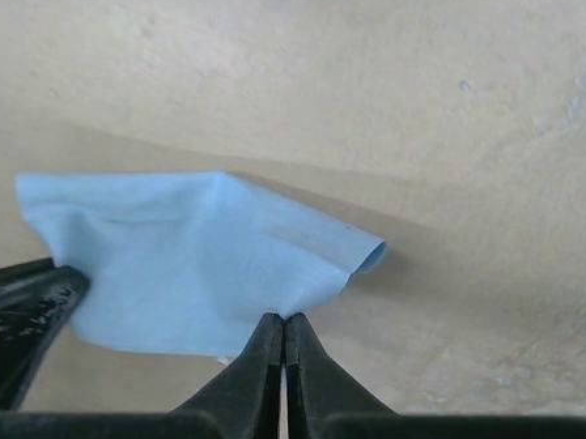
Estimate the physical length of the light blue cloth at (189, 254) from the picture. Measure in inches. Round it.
4in
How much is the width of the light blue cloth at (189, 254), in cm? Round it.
7cm
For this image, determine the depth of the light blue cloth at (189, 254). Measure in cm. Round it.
18cm
